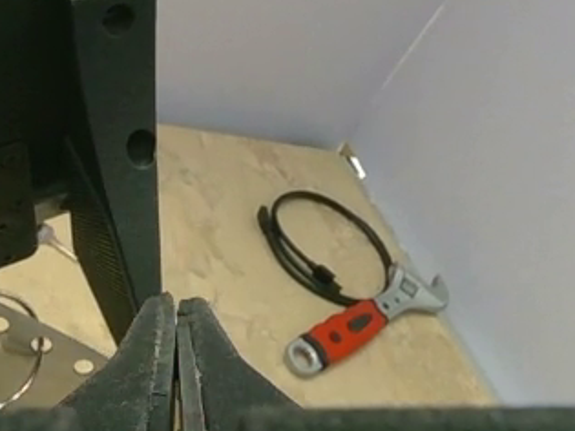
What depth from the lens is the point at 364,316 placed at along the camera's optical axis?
2.463ft

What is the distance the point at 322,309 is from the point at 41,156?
57.0 cm

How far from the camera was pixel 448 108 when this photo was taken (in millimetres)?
900

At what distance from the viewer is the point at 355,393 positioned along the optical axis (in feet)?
2.318

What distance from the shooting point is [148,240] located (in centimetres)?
19.2

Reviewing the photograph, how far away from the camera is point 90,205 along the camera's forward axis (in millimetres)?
197

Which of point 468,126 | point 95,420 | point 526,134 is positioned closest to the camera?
point 95,420

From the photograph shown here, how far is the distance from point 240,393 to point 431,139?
845mm

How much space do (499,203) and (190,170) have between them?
31.6 centimetres

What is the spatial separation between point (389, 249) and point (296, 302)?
0.189m

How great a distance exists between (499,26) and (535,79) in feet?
0.256

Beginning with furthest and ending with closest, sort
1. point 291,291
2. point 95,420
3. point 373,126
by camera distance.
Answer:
point 373,126, point 291,291, point 95,420

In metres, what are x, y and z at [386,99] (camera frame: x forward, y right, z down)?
(0.975, 0.116, -0.142)

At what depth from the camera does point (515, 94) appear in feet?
2.736

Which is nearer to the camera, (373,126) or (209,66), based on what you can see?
(209,66)

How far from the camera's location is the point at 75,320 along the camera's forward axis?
59.5 cm

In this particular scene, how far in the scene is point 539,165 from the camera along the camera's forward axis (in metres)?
0.808

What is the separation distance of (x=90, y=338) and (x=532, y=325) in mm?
433

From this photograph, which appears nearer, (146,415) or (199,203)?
(146,415)

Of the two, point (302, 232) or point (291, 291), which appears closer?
point (291, 291)

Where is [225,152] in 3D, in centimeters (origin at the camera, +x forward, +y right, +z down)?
(86.2, -7.0, -6.9)

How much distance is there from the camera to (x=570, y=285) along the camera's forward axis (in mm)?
775

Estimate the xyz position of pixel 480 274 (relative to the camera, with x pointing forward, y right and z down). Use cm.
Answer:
(85.2, 19.5, 5.9)
